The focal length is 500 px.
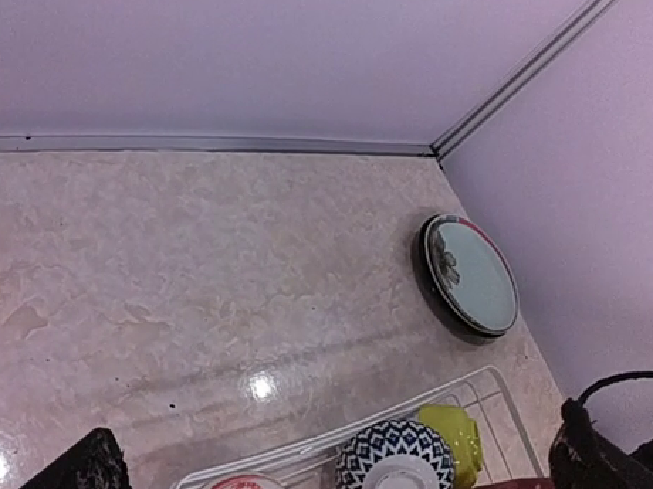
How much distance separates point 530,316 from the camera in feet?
3.067

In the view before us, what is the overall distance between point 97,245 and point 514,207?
0.763m

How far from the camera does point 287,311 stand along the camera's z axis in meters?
0.576

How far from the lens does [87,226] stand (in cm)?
47.8

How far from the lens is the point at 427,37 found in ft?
2.219

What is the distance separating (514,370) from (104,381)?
2.048ft

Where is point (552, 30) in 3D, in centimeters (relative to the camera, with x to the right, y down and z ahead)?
(41.3, -38.3, 78.9)

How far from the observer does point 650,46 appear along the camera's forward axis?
69.7cm

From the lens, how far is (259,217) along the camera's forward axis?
2.053ft

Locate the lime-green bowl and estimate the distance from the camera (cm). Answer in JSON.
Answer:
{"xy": [453, 435], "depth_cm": 47.1}

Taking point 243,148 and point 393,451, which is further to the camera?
point 243,148

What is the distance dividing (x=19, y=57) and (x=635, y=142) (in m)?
0.911

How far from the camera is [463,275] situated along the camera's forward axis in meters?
0.773

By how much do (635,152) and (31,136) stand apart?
914mm

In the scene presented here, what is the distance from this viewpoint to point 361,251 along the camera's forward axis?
2.309 feet

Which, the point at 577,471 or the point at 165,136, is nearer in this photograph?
the point at 577,471

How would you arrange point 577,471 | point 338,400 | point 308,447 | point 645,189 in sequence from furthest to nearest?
point 645,189, point 338,400, point 308,447, point 577,471

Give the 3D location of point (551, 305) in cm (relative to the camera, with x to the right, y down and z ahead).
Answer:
(43.3, 12.3, 90.0)
